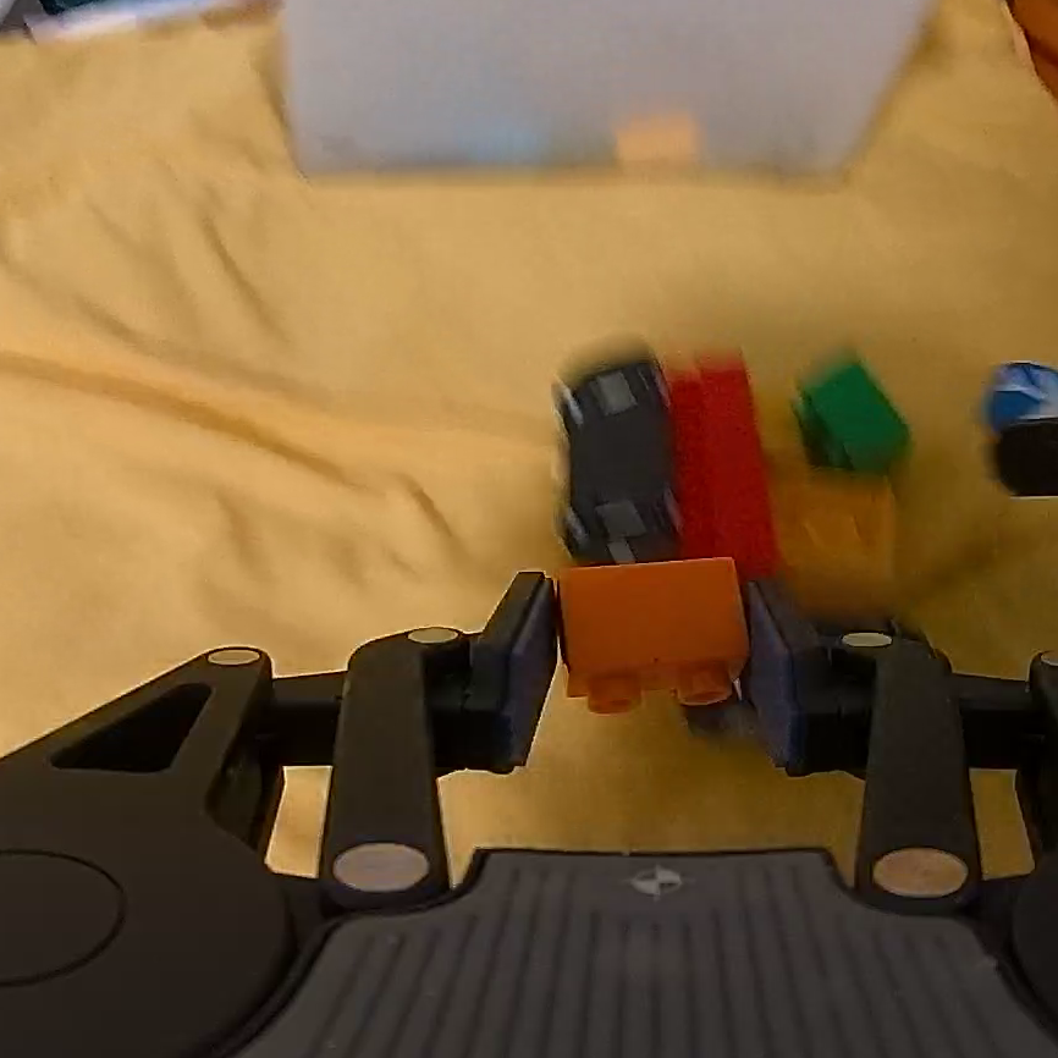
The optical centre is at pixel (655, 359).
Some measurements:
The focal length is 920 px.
Camera-frame coordinates of the dark toy car (x right, y down, z forward), in inches?
Answer: (-0.2, 0.7, 9.5)
